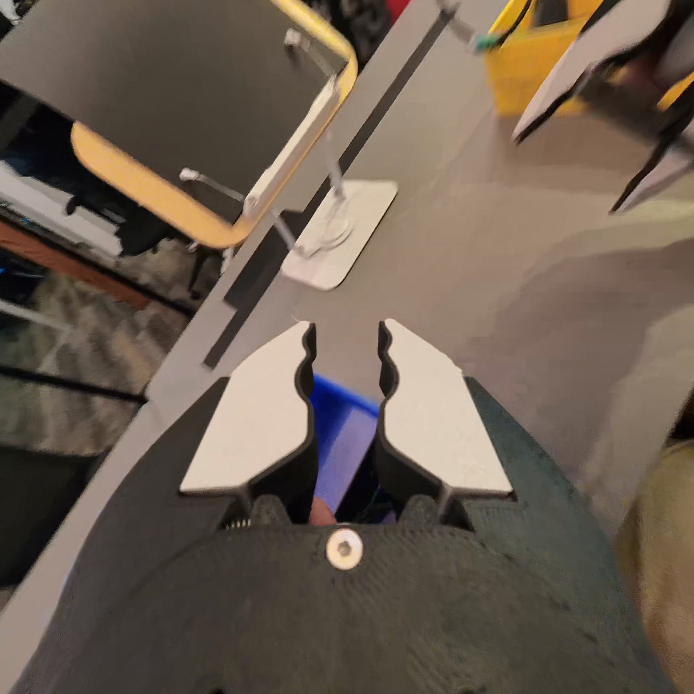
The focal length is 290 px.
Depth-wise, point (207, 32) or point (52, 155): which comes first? Point (207, 32).
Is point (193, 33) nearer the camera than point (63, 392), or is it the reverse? Point (193, 33).
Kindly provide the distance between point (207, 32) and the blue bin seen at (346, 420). About 53.0 cm.
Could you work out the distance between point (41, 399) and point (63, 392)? About 47.4 cm.
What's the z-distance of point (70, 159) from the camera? About 140.2 cm.
